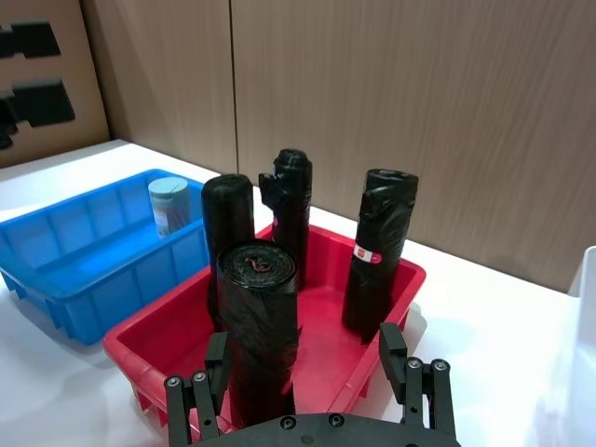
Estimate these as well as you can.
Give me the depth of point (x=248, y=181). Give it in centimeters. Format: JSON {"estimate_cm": 29.3}
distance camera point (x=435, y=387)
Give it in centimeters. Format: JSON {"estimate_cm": 12.9}
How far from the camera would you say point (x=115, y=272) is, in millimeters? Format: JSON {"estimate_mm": 339}
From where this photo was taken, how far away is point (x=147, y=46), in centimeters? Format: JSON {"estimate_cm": 68.5}
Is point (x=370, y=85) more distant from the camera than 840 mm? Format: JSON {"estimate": false}
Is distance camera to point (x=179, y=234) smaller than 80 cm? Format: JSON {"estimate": true}
